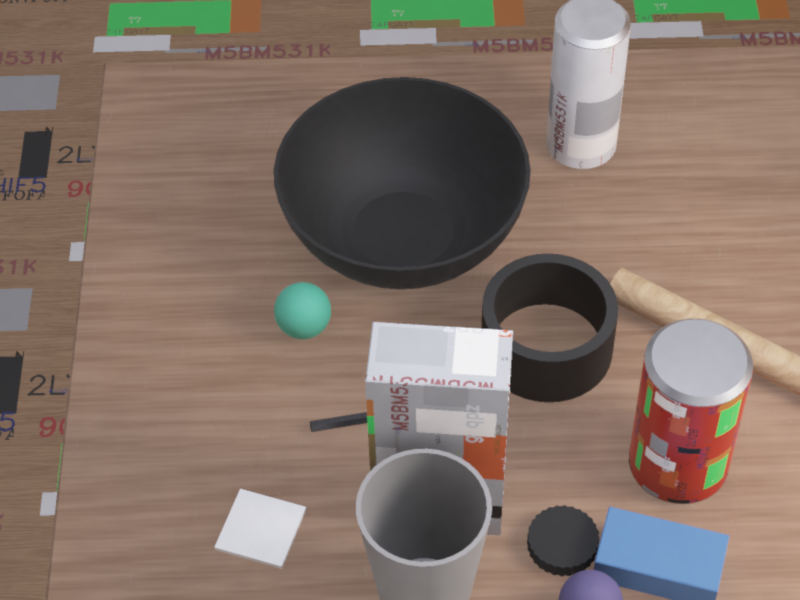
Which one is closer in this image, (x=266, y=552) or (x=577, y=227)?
(x=266, y=552)

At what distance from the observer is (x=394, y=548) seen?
1136 millimetres

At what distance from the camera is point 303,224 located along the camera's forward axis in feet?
4.233

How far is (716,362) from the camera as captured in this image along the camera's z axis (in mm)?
1101

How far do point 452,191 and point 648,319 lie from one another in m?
0.181

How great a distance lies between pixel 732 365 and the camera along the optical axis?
109.9 cm

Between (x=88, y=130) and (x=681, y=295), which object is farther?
(x=88, y=130)

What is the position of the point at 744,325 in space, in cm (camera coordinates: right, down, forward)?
(24.2, 1.8, 126.9)

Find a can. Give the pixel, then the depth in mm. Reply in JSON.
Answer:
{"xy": [587, 82], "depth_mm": 1281}

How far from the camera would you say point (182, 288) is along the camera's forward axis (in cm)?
129.6

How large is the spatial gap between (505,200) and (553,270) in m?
0.076

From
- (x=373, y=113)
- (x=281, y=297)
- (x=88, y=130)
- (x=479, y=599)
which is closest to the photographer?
(x=479, y=599)

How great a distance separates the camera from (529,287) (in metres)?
1.264

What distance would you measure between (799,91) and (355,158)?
1.162ft

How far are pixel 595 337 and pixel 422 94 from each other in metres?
0.243

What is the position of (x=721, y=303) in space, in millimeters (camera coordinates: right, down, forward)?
(228, 2, 1281)

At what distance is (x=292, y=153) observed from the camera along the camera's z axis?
1.300m

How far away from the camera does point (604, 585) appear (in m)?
1.103
